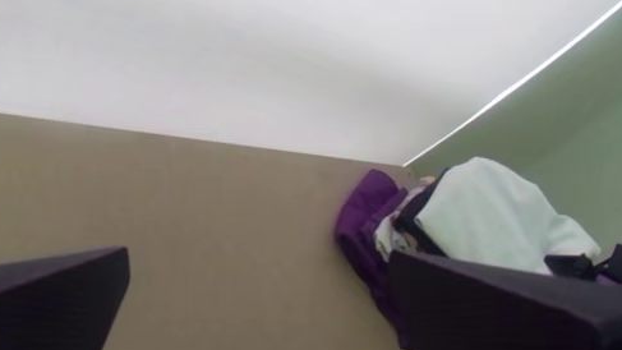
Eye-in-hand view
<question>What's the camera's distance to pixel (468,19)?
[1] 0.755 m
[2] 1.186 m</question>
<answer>[1]</answer>
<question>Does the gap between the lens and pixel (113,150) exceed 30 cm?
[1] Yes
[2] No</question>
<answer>[1]</answer>
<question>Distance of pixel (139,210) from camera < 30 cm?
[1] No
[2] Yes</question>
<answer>[1]</answer>
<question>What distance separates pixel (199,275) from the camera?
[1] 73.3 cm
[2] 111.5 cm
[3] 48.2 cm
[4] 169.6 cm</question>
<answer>[3]</answer>
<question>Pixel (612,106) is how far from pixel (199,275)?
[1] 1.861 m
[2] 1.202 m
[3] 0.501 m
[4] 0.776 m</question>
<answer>[1]</answer>
